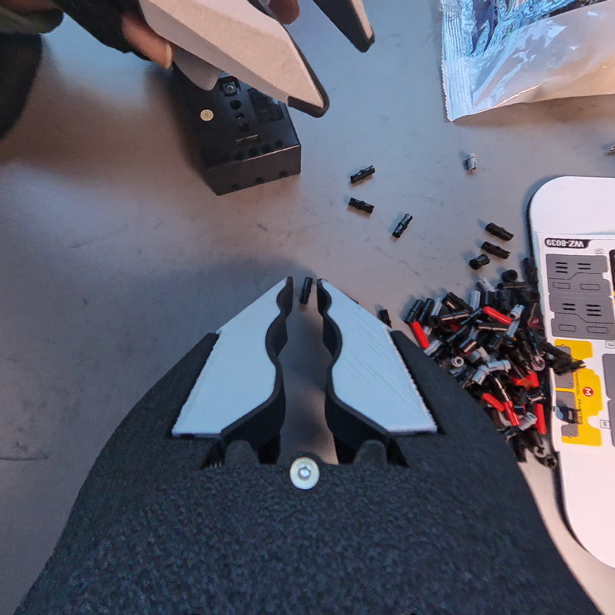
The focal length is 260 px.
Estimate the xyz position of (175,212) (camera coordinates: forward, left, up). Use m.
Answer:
(0.163, 0.084, 0.060)

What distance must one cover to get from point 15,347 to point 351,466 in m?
0.20

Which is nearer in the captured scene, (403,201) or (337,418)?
(337,418)

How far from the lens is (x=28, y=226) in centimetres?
15.9

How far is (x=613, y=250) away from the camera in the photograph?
158 millimetres

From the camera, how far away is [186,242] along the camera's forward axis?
161mm

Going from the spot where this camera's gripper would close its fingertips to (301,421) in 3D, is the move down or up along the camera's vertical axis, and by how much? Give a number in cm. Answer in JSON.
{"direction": "down", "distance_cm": 7.9}

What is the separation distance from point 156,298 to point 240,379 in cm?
10.8

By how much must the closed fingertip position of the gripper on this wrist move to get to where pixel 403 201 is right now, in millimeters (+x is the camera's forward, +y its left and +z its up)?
(17, -63, 55)

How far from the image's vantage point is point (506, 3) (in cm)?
17.1

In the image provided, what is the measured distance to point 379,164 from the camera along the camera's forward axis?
17.3 centimetres

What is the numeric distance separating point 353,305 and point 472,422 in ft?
0.19

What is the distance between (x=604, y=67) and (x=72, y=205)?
34.3 cm

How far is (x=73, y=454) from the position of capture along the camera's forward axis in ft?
0.46

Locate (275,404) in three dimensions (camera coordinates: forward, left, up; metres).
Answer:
(0.071, 0.009, -0.026)

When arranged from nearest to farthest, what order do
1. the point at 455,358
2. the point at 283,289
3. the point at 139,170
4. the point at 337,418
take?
the point at 337,418
the point at 283,289
the point at 455,358
the point at 139,170

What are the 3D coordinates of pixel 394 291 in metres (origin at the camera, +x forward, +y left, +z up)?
(0.160, -0.054, 0.010)

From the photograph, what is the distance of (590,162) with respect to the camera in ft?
0.58

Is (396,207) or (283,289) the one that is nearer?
(283,289)

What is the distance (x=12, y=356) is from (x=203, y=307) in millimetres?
109

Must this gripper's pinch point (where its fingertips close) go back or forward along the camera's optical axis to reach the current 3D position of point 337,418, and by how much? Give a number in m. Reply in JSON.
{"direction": "back", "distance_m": 0.080}

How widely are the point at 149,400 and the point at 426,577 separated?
70 mm

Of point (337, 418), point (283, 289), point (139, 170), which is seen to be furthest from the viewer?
point (139, 170)

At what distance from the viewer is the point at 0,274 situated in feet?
0.50

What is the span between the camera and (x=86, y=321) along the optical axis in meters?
0.15

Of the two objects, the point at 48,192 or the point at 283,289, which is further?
the point at 48,192

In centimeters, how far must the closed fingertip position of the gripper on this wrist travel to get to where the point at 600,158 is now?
22.2
